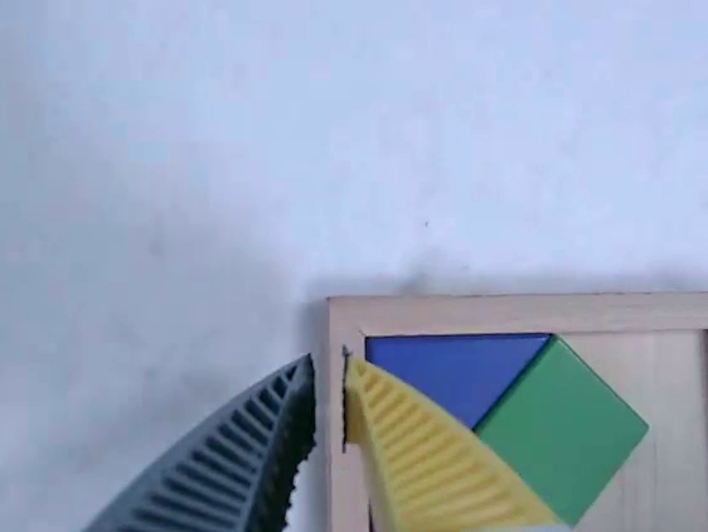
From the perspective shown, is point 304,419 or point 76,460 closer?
point 304,419

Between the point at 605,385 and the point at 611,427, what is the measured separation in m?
0.011

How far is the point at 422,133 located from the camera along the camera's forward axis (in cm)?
15.4

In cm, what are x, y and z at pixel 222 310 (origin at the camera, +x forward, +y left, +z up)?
(14.1, 3.3, -1.1)

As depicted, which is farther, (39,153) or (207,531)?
(39,153)

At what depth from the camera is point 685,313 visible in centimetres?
15.5

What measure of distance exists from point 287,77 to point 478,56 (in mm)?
53

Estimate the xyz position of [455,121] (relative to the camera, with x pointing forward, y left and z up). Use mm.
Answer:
(156, -28, 39)

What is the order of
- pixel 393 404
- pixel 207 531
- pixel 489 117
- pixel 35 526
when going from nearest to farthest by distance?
pixel 207 531
pixel 393 404
pixel 35 526
pixel 489 117

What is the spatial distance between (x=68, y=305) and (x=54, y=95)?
0.168ft

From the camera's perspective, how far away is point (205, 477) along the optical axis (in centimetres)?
8.8

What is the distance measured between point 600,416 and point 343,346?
68 mm

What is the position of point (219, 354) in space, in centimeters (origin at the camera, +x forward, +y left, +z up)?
(14.0, 3.3, -2.2)

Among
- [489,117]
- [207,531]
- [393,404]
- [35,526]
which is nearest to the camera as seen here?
[207,531]

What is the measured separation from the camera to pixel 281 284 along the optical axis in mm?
144

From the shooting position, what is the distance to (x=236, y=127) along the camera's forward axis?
14.5cm

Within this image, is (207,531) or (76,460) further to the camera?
(76,460)

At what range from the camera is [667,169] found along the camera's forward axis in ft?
0.542

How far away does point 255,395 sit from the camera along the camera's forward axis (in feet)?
0.350

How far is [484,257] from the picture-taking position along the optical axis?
15.4cm

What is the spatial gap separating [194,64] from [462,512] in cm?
12.0

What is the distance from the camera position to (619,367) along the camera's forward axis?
158 mm

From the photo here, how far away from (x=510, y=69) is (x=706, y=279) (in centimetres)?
8.2
